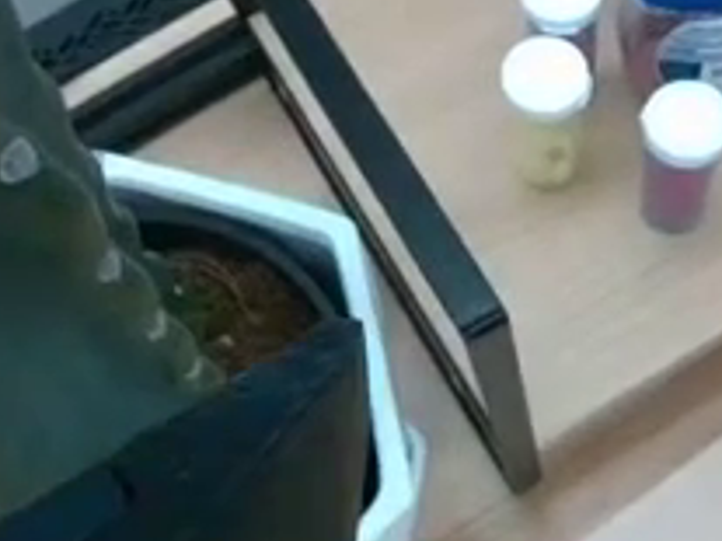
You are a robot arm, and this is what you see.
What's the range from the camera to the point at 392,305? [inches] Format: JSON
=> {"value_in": 16.9}
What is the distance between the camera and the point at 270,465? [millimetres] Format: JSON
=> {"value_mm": 79}
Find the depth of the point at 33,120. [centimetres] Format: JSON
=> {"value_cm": 13.4}
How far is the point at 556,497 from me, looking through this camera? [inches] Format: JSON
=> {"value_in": 15.6}
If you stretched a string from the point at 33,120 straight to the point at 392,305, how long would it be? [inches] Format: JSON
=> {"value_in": 11.9}
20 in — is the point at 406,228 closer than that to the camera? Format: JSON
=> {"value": true}
